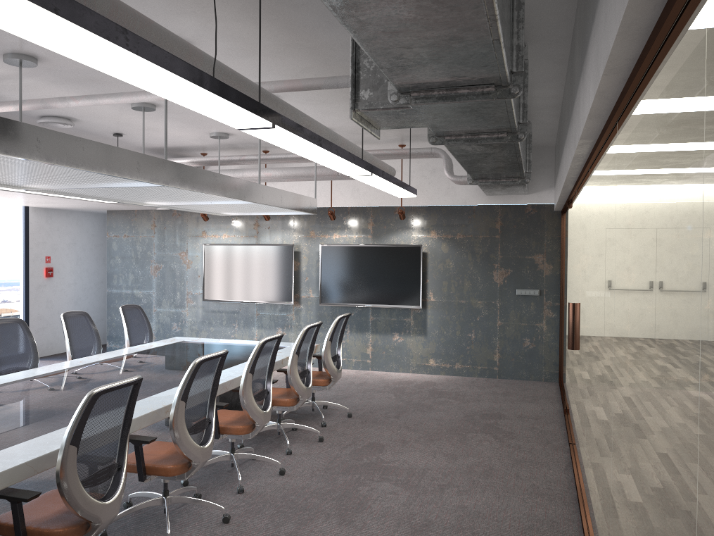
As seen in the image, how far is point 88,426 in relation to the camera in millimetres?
3090

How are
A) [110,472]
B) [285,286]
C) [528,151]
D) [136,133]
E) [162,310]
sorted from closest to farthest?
1. [110,472]
2. [528,151]
3. [136,133]
4. [285,286]
5. [162,310]

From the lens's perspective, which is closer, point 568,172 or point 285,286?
point 568,172

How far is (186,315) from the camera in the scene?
10558 millimetres

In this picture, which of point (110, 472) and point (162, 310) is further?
point (162, 310)

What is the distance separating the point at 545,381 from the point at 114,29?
8.11 m

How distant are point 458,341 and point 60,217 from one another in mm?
7283

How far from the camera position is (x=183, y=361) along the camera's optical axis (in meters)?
6.03

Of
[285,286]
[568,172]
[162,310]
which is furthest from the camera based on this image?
[162,310]

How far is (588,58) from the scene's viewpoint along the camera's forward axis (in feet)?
9.45

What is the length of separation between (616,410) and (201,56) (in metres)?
2.73

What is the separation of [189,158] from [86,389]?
4.92 metres

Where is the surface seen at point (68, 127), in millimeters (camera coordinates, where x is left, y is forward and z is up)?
(3436, 7426, 1676)

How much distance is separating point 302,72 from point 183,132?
3.25 meters

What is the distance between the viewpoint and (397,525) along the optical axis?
4.14 metres

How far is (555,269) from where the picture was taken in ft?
29.1

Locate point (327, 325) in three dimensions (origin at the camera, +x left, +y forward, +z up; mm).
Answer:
(467, 9854, -900)

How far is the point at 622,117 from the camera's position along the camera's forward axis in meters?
2.62

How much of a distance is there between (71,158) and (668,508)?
11.4 ft

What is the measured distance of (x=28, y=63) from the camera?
5.00 m

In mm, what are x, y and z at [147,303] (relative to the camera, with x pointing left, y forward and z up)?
(3617, 10759, -607)

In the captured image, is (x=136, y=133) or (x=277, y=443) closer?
(x=277, y=443)

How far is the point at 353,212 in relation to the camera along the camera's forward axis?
382 inches
